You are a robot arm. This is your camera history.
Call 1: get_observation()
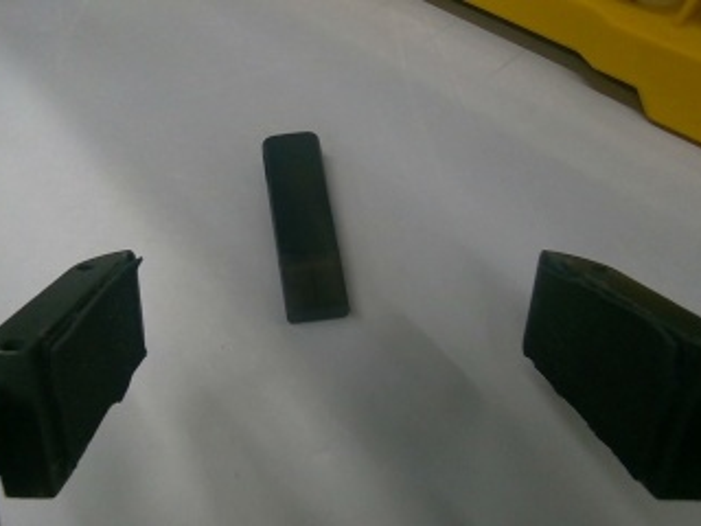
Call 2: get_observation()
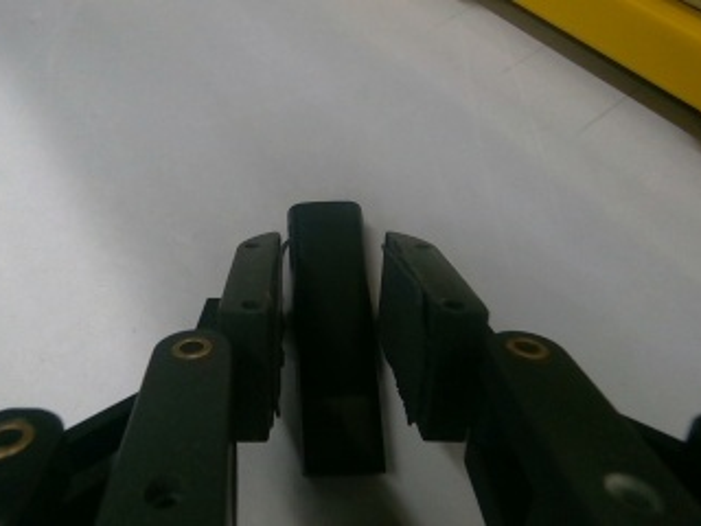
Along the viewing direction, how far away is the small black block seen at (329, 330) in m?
about 0.092 m
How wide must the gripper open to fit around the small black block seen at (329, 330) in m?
about 0.015 m
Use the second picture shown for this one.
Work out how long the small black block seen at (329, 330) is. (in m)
about 0.056 m
